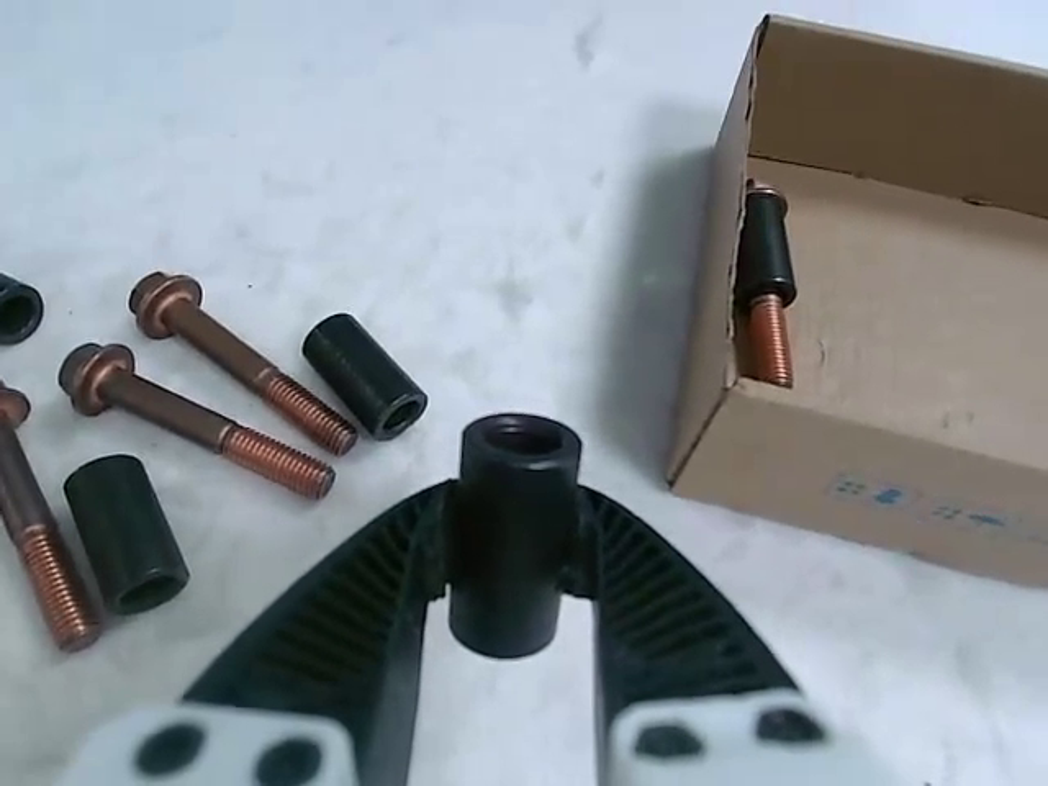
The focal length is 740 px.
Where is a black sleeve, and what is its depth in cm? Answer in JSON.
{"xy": [513, 541], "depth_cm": 11.5}
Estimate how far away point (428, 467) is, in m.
0.183
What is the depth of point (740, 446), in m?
0.152
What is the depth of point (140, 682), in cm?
15.8
